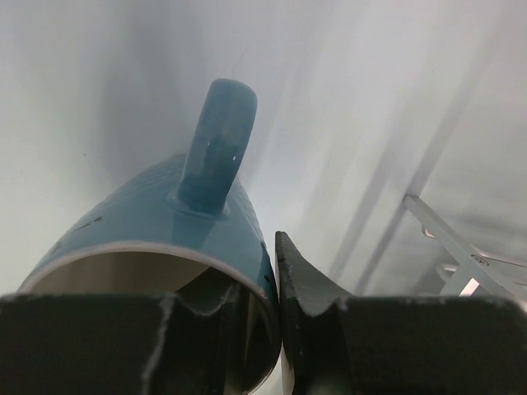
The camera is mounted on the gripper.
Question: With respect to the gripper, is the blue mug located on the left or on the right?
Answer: left

